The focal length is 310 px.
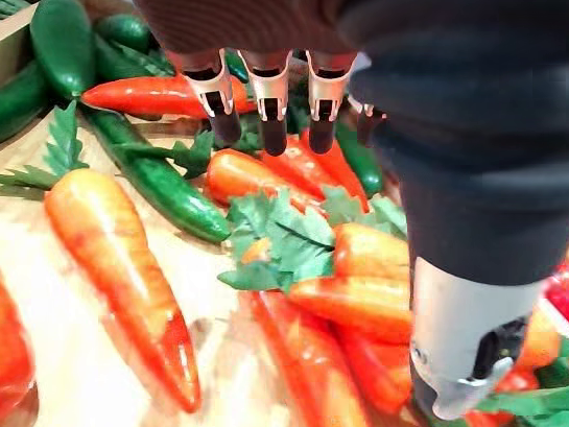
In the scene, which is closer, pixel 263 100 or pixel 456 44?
pixel 456 44

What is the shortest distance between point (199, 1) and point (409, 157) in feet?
0.203

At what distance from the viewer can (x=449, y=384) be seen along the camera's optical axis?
0.074m

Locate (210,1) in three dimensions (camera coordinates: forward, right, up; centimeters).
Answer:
(7.7, -1.7, 4.9)

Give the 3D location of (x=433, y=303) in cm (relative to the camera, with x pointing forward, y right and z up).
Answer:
(6.4, 3.2, -1.9)

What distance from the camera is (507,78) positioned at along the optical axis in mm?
38

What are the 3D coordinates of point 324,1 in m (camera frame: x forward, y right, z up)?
(0.058, 0.007, 0.038)

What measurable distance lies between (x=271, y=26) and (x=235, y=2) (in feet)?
0.035

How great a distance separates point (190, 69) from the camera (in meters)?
0.119

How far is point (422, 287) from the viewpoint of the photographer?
0.066 meters

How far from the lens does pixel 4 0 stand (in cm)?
34.3

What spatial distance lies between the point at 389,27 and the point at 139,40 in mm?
364

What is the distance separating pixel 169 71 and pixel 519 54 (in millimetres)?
354

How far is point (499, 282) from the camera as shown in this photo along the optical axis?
0.175ft

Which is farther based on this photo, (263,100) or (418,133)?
(263,100)

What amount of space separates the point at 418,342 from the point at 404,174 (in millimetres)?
45

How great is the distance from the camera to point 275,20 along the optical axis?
0.079 meters

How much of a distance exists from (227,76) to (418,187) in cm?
11.0

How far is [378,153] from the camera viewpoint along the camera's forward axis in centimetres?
6.0

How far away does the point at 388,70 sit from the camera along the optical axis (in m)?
0.051
